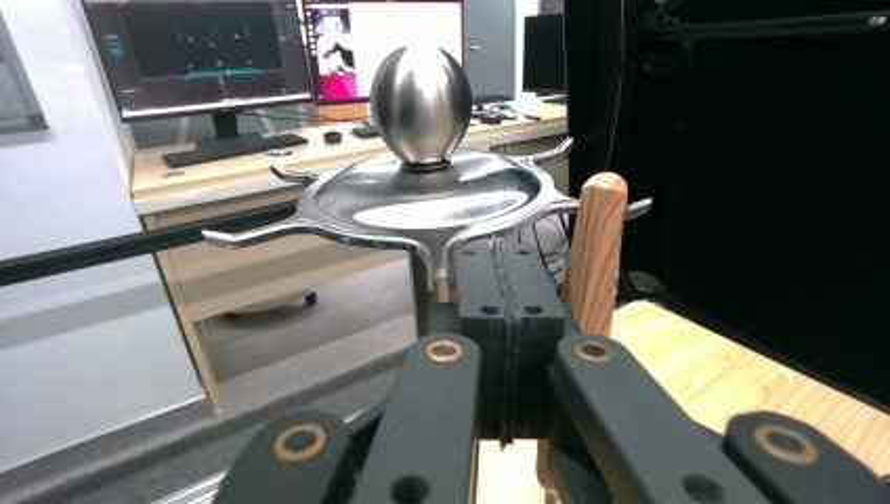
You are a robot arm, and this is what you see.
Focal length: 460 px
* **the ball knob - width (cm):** 3.2
